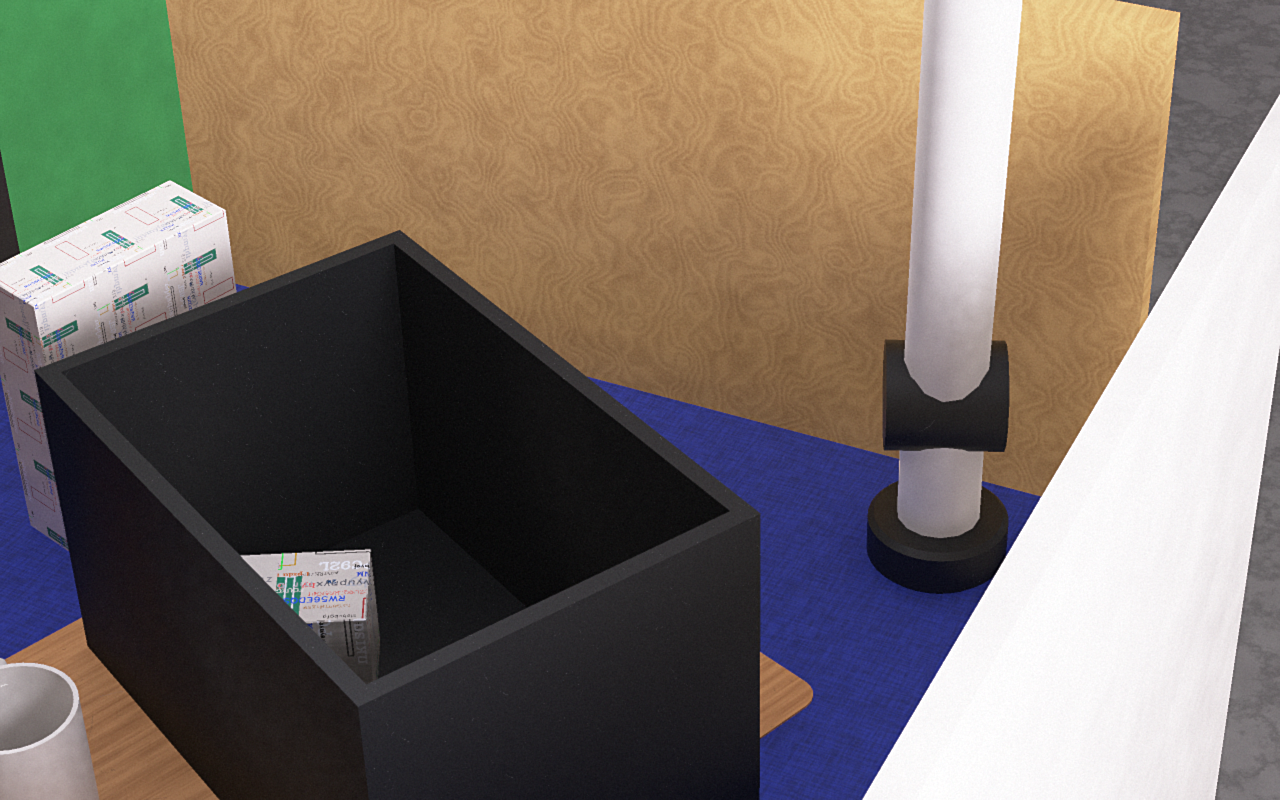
1. Judging from the image, how far is the point at (515, 548) from the point at (563, 355)?
(A) 83cm
(B) 41cm
B
2. Give me the range from the camera to the point at (670, 24).
(A) 124cm
(B) 187cm
B
3. Out of the point at (563, 355) and the point at (485, 580), which is closer in?
(A) the point at (485, 580)
(B) the point at (563, 355)
A
4. Could you tell me how far apart the point at (670, 24) and the point at (485, 580) really are?
(A) 28cm
(B) 43cm
B
5. In this picture, how far from the camera is the point at (515, 548)?
(A) 170cm
(B) 114cm
A
